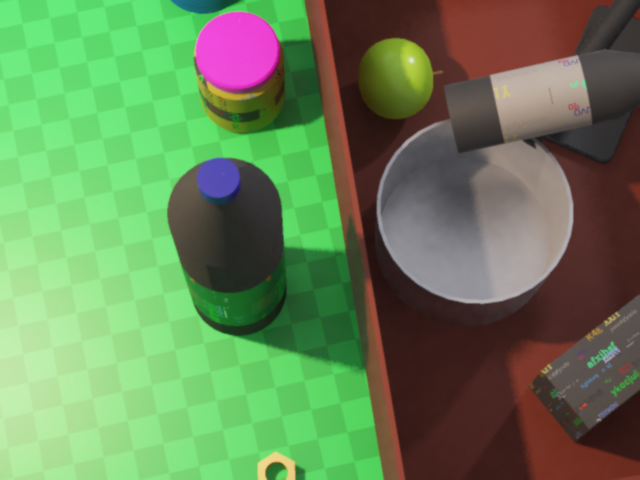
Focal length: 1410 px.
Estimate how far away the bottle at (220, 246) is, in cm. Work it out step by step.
Physical size ≈ 8.7 cm
Edges: (176, 249), (283, 243)
Size in the image = sqrt((283 - 176)^2 + (249 - 243)^2) = 107 px
Distance = focal length * physical size / size in the image = 1410 * 8.7 / 107 = 114.6 cm
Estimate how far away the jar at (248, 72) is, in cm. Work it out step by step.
Physical size ≈ 7.9 cm
Edges: (195, 72), (283, 72)
Size in the image = 283 - 195 = 88 px
Distance = focal length * physical size / size in the image = 1410 * 7.9 / 88 = 126.6 cm
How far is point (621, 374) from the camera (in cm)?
120.1
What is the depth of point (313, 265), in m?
1.306
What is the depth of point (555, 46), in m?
1.368
